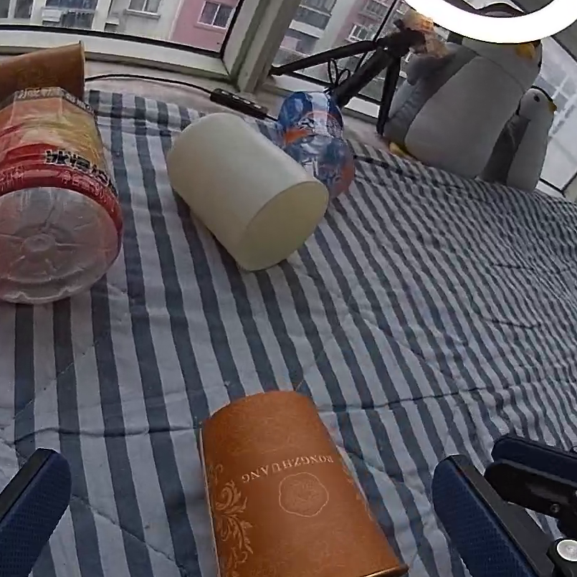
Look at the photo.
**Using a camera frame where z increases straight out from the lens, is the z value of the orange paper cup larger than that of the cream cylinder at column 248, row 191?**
No.

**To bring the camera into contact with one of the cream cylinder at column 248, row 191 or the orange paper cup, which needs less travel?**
The orange paper cup.

